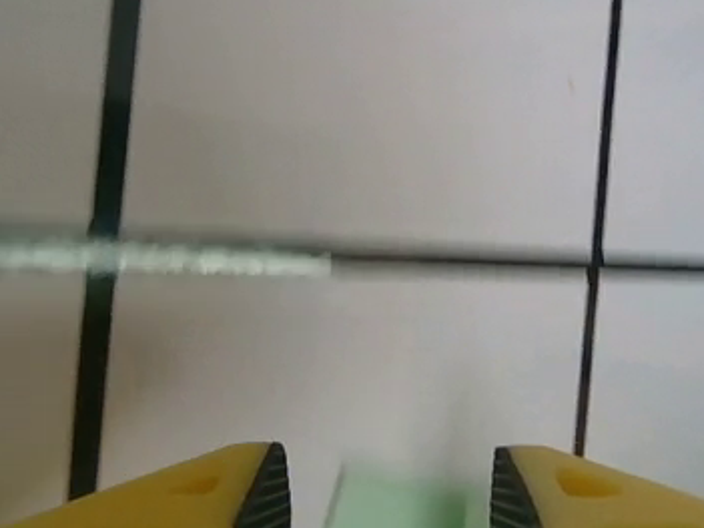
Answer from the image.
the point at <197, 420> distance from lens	0.112 metres
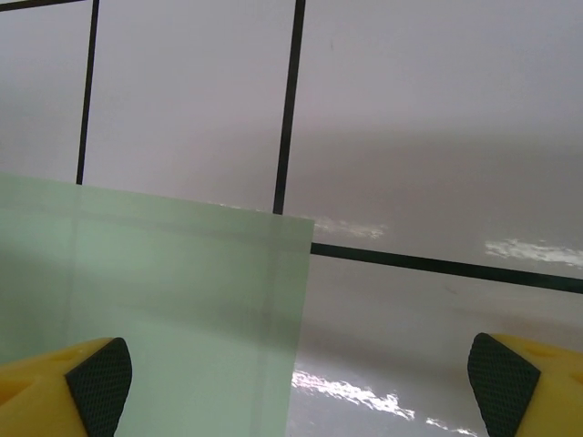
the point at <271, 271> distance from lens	0.130 metres
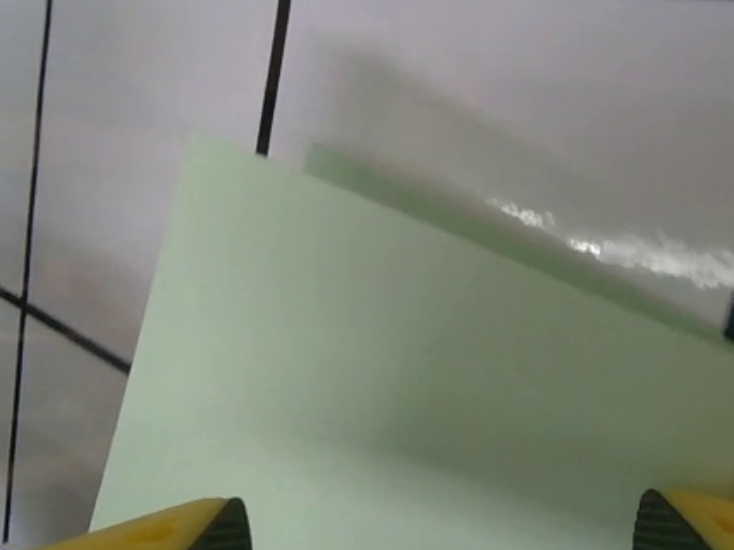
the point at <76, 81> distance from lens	0.196 metres
